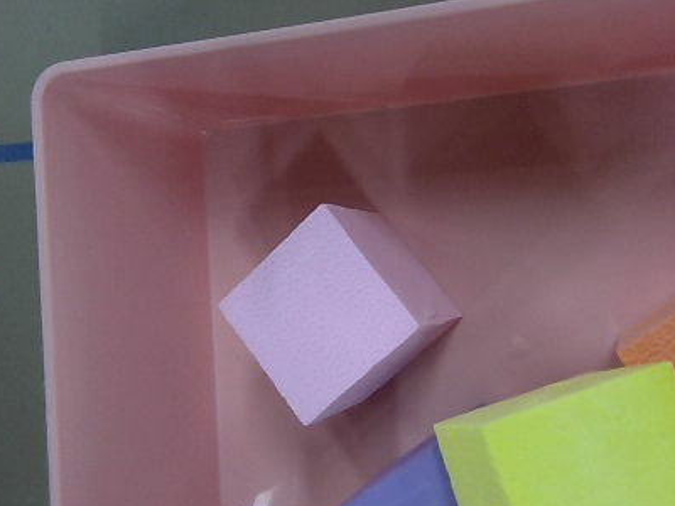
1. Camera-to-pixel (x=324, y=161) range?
36.4 centimeters
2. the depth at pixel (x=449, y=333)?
34.2 centimeters
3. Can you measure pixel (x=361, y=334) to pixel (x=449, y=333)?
6.5 centimeters
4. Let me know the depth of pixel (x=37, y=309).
43.5 centimeters
